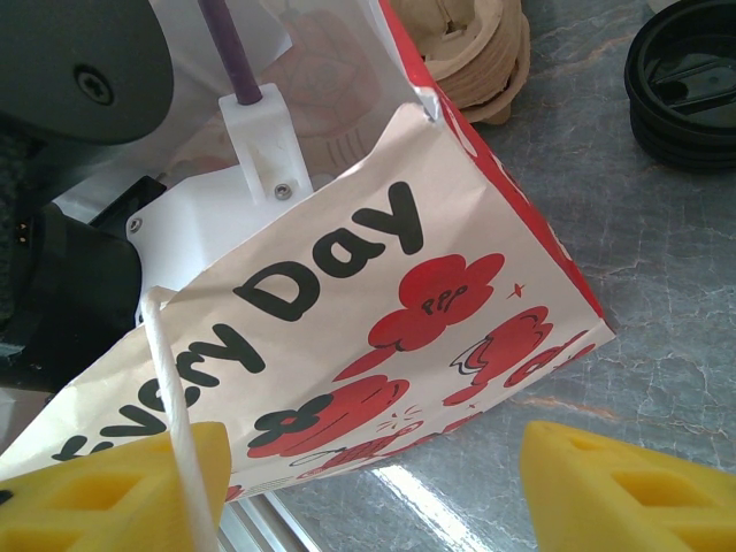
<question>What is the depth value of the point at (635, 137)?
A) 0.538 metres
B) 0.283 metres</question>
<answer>B</answer>
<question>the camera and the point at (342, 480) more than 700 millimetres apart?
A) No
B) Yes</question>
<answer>A</answer>
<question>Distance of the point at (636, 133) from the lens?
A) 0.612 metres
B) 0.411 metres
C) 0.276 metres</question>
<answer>C</answer>
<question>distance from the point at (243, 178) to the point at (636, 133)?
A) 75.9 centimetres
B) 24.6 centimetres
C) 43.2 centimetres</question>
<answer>B</answer>
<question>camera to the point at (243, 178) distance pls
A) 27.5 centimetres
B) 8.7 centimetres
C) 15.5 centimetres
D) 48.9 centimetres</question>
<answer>C</answer>
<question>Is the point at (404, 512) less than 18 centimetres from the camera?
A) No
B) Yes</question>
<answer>A</answer>
